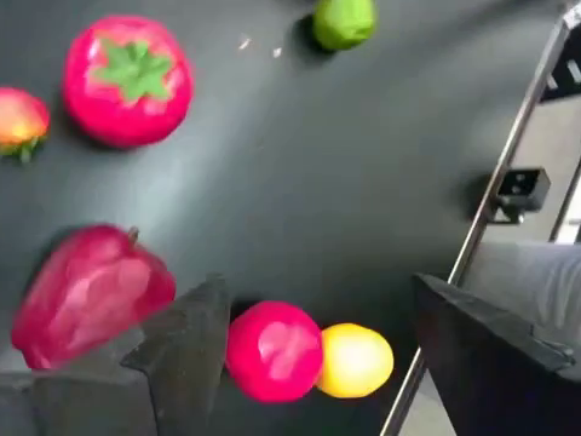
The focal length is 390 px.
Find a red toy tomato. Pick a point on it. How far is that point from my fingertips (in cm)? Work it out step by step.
Where the fingertips would meet: pixel (323, 290), depth ≈ 11.0 cm
Red toy tomato: pixel (128, 73), depth ≈ 19.6 cm
Ahead = object depth - fingertip depth = 19.6 - 11.0 = 8.6 cm
Right of the fingertips ≈ -8.9 cm
Down from the fingertips ≈ -9.4 cm
Straight-line distance = sqrt(ahead^2 + right^2 + down^2) = sqrt(8.6^2 + (-8.9)^2 + (-9.4)^2) = 15.5 cm
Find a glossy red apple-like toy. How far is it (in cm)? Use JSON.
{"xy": [104, 284], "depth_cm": 20.0}
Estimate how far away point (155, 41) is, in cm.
20.5
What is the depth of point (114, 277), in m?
0.203
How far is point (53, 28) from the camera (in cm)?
23.1
